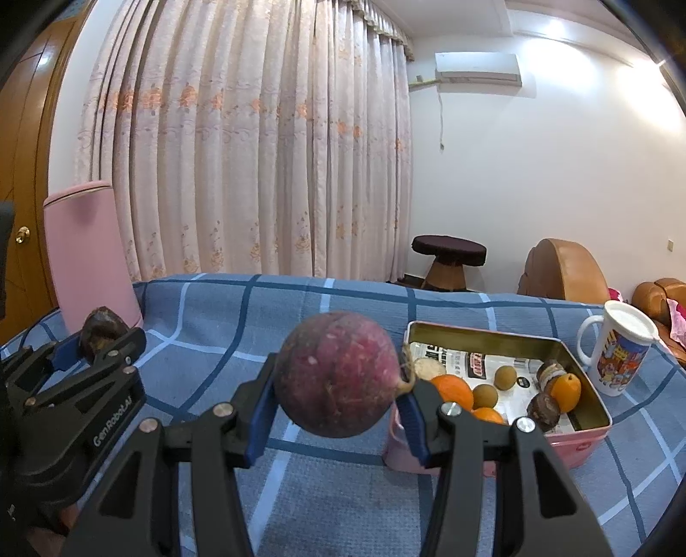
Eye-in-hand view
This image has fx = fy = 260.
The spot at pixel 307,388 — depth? 8.0 centimetres
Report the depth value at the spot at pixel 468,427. 6.3 centimetres
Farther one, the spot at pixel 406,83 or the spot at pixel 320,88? The spot at pixel 406,83
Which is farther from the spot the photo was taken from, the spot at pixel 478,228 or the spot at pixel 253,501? The spot at pixel 478,228
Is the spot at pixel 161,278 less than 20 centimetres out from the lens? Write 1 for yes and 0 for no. 0
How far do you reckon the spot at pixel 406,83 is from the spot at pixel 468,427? 268.0 centimetres
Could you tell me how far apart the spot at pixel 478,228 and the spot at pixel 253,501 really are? 254.0 centimetres
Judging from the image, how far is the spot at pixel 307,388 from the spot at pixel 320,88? 161.1 centimetres
